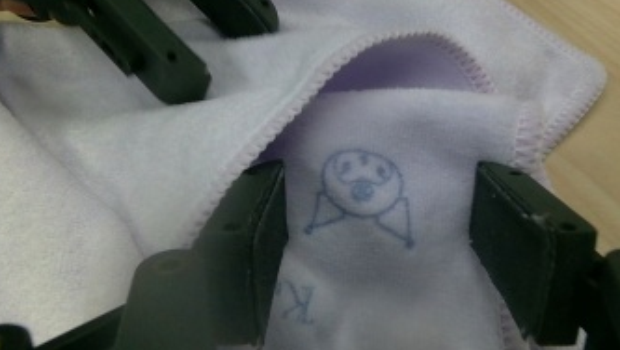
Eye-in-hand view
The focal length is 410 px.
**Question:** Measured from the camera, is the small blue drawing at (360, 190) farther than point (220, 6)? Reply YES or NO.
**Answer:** NO.

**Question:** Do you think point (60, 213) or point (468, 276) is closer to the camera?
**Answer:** Point (468, 276).

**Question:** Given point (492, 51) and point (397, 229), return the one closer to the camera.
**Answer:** Point (397, 229).

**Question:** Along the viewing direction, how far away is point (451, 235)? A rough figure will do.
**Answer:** 91mm.

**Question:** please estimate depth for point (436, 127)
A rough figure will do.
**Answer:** 92mm.

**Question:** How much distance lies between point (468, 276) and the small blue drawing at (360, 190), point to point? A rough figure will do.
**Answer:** 31mm.

